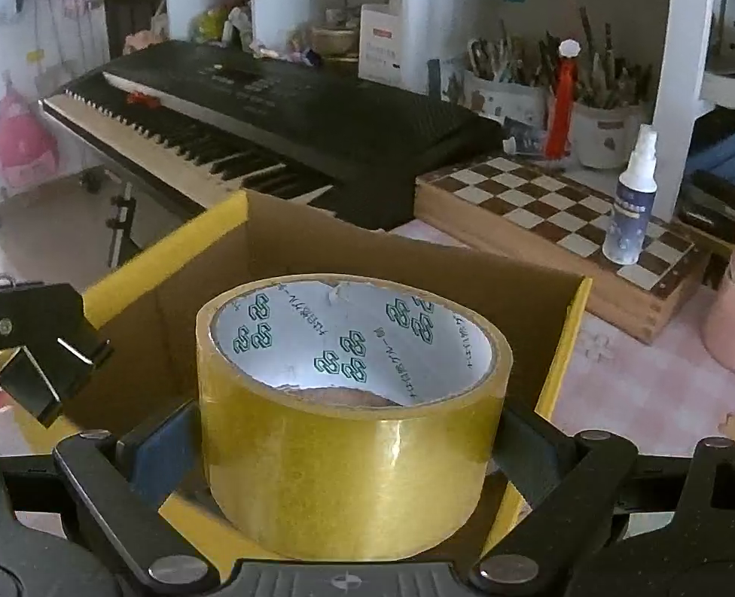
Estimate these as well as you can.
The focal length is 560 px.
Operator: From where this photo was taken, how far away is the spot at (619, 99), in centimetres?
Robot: 66.5
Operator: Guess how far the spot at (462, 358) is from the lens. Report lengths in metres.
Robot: 0.143
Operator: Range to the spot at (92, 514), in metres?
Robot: 0.065
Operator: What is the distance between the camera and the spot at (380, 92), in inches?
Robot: 29.2
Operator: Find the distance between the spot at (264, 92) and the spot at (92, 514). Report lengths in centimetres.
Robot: 81.0
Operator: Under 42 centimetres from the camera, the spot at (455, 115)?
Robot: no
